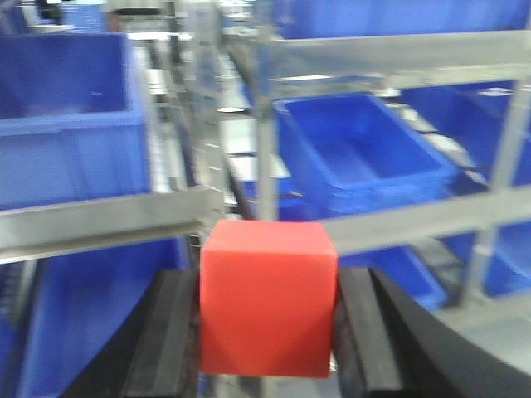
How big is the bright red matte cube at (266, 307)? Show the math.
Physical size ≈ 4.0 cm
Edge pixels: (264, 375), (270, 220)
Apparent size = √((270 - 264)² + (375 - 220)²) = 155 px
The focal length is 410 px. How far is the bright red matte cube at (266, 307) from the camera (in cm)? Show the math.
Distance = focal length × physical size / apparent size = 410 × 4.0 / 155 = 10.6 cm
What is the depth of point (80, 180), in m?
0.669
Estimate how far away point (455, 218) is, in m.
0.996
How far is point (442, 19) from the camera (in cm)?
75.0
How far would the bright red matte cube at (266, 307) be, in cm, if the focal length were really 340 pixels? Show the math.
Distance = focal length × physical size / apparent size = 340 × 4.0 / 155 = 8.8 cm
